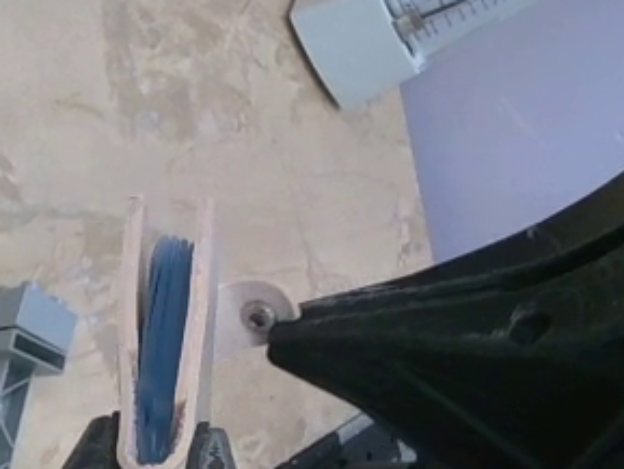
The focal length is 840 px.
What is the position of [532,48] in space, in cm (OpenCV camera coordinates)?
(18.4, -15.6, 75.3)

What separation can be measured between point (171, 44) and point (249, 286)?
319 millimetres

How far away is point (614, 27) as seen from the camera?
28.38 inches

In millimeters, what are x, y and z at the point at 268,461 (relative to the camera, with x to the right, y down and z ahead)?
(-28, 144, 527)

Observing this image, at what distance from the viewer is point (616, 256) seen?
17.0 cm

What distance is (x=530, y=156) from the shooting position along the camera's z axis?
76.6cm

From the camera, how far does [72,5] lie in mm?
442

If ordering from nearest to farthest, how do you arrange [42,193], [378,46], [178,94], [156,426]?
[156,426] < [42,193] < [178,94] < [378,46]

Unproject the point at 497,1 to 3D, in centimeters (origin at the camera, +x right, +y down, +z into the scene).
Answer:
(12.7, -16.1, 61.8)

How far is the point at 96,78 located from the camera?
448 millimetres

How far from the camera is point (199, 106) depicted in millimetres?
525

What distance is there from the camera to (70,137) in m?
0.42

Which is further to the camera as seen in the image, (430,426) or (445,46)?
(445,46)

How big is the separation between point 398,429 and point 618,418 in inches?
2.60

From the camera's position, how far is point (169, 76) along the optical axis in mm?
504

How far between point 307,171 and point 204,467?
519mm

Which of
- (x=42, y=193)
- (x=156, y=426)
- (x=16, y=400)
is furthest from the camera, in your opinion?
(x=42, y=193)

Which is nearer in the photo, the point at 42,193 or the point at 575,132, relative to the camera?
the point at 42,193

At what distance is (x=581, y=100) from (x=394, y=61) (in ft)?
0.63

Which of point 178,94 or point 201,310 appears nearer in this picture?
point 201,310

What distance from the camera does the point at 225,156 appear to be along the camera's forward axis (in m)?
0.54

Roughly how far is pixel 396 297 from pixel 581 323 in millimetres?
53

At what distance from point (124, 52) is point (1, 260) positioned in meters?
0.15
